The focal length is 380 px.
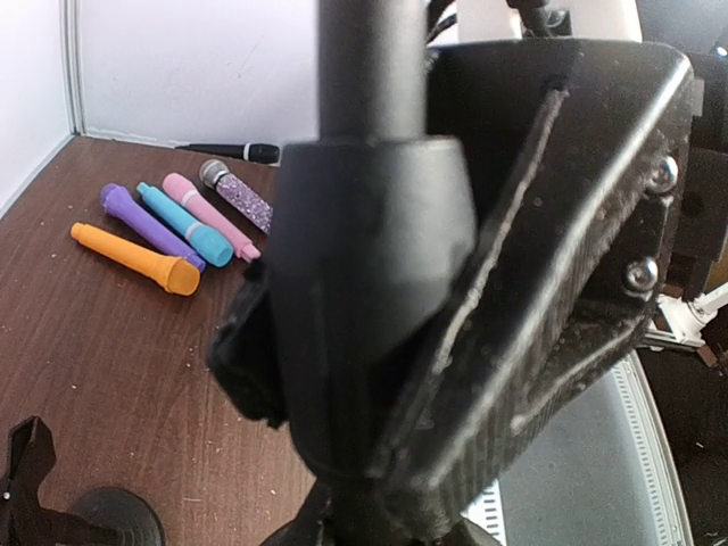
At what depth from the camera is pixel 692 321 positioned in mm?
767

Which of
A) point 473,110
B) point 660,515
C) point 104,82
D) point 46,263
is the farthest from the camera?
point 104,82

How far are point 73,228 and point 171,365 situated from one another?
0.922 ft

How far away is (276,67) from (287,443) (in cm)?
64.1

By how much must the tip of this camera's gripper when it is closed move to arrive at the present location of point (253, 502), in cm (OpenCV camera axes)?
(-12.9, 17.7, 25.5)

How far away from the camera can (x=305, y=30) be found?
1.909ft

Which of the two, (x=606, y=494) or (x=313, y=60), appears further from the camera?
(x=313, y=60)

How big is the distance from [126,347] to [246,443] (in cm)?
19.3

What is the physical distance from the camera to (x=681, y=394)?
0.69m

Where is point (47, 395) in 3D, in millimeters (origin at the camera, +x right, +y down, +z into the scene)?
(-387, 131, 327)

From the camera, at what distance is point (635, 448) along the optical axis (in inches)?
21.37

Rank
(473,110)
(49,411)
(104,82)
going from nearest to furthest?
(473,110) → (49,411) → (104,82)

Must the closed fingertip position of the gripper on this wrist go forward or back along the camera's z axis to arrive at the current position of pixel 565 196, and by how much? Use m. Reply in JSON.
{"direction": "back", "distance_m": 0.052}

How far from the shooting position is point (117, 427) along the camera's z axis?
0.34 metres

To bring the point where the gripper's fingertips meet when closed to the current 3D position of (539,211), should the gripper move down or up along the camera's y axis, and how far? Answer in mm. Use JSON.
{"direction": "up", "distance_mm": 61}

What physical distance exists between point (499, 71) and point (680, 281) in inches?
2.76

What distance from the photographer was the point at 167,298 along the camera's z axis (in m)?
0.47

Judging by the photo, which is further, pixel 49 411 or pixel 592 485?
pixel 592 485

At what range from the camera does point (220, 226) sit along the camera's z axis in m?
0.54

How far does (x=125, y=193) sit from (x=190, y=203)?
11.0cm

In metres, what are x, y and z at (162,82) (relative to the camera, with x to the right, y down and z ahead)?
(-0.430, -0.410, 0.623)

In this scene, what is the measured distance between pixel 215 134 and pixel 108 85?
0.904 ft

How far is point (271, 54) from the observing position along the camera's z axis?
0.61 metres

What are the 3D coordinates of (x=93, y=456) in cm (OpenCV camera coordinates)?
(-30.6, 18.7, 31.3)

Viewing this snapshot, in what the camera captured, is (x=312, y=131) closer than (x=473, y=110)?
No

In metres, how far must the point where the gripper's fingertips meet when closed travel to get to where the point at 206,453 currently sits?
0.35

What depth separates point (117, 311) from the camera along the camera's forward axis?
1.410 feet
